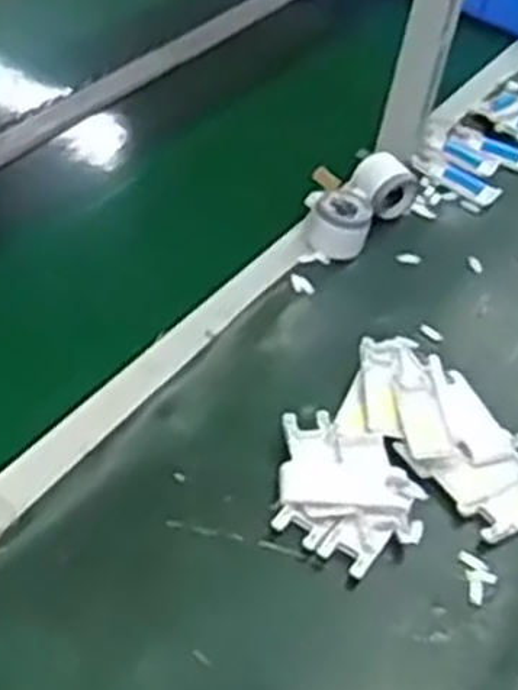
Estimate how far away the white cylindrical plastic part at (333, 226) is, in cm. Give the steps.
Opposite edges: (337, 189), (337, 262)
Physical size ≈ 7.6 cm
Size in the image = 262 − 189 = 73 px
Focal length ≈ 1090 px
Distance from the camera = focal length × physical size ÷ size in the image = 1090 × 7.6 ÷ 73 = 113.5 cm
